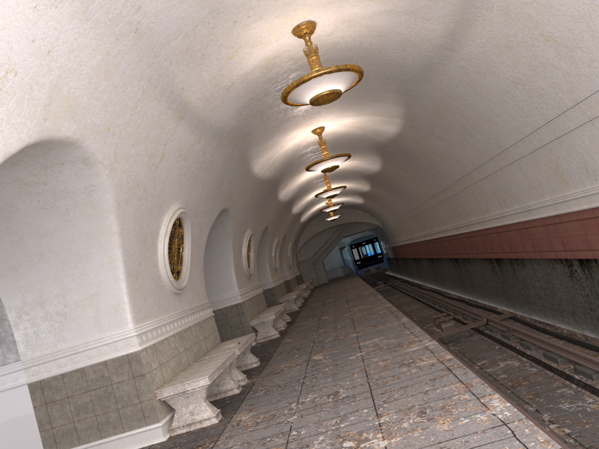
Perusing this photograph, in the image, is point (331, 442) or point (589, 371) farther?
point (589, 371)

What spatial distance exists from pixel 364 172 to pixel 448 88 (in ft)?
30.3

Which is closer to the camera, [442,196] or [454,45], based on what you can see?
[454,45]

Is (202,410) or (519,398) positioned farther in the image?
(519,398)

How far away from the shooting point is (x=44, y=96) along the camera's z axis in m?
3.67

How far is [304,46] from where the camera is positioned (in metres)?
6.64

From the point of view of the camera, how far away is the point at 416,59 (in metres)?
7.28

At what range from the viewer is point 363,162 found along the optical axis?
50.9ft

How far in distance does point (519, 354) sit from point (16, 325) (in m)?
7.48

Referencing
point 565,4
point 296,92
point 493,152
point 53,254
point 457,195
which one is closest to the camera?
point 565,4

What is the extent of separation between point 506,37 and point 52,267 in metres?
5.57

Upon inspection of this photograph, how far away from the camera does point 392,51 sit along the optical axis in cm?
715

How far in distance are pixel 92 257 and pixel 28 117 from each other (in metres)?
2.21

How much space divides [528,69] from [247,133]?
4.31m

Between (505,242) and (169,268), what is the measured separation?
6.81 metres

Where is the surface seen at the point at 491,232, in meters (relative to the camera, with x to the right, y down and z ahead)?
(4.07, 0.17, 10.99)

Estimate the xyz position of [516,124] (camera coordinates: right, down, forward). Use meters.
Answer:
(3.12, -1.43, 7.46)

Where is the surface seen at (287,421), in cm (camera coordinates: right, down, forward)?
(-11, 181, 478)

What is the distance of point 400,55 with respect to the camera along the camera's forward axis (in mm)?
7260

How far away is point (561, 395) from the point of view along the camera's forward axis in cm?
647

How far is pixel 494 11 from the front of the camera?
5.48 meters

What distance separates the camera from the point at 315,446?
3.90m

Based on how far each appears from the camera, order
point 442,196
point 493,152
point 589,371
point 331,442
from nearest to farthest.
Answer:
1. point 331,442
2. point 589,371
3. point 493,152
4. point 442,196
